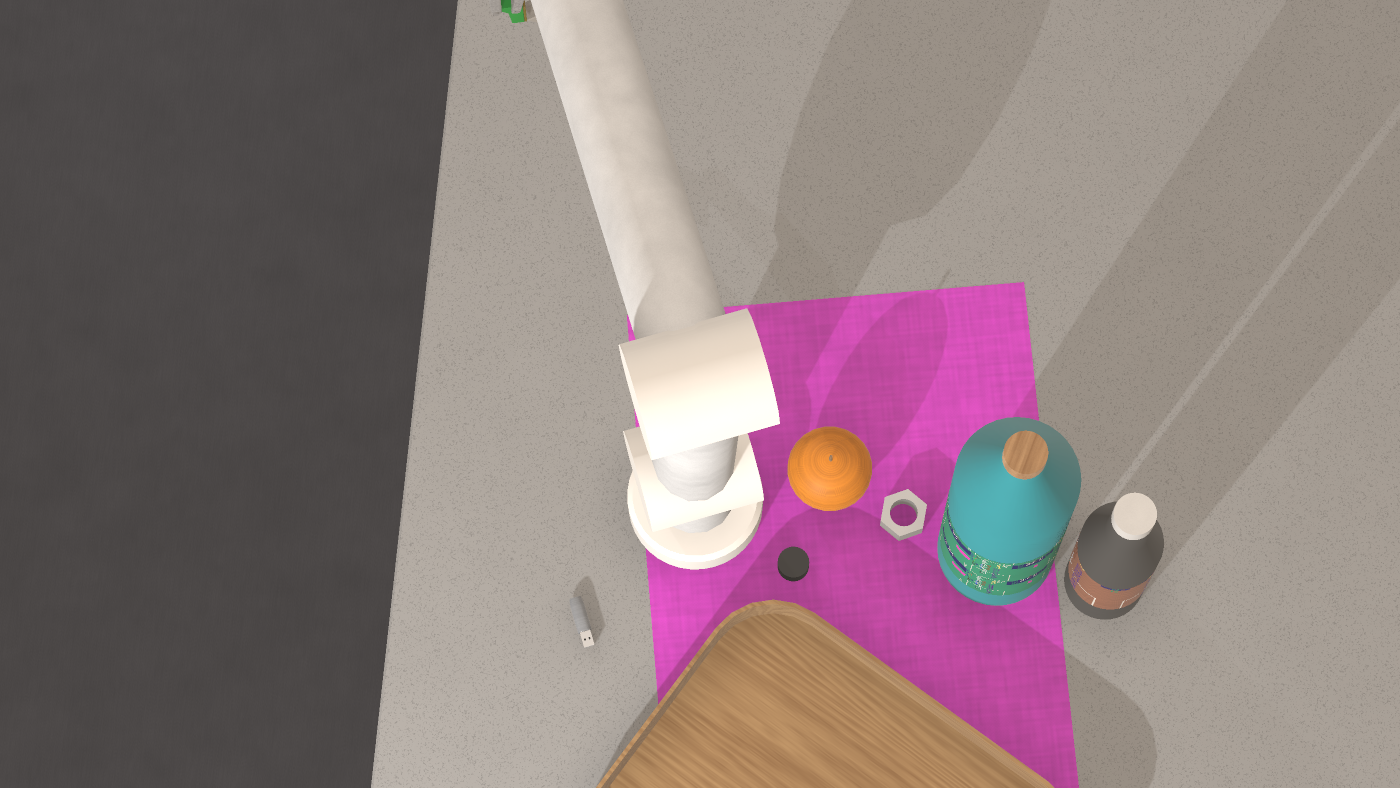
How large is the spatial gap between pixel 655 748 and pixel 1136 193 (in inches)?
22.34

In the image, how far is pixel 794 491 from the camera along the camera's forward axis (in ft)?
9.166

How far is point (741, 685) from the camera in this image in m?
2.783

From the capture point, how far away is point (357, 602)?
3744 mm

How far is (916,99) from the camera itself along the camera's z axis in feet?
9.509

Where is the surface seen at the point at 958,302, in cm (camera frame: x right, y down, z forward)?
(19.8, -7.0, 285.7)

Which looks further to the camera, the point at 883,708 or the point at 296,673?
the point at 296,673

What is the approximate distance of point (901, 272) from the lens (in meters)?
2.864

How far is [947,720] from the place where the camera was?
2.761 metres

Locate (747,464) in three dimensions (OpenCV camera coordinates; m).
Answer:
(0.034, 0.050, 2.661)

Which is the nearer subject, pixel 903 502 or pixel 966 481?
pixel 966 481

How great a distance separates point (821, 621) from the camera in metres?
2.757

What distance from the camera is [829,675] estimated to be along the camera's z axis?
2784 mm

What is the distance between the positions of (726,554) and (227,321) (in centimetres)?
117.0

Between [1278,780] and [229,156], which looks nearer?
[1278,780]

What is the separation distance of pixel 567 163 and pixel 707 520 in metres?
0.326

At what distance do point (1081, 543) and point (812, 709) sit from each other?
9.97 inches

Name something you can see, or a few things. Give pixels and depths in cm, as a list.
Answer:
- cap (793,563): 279.3 cm
- bottle (1114,557): 263.7 cm
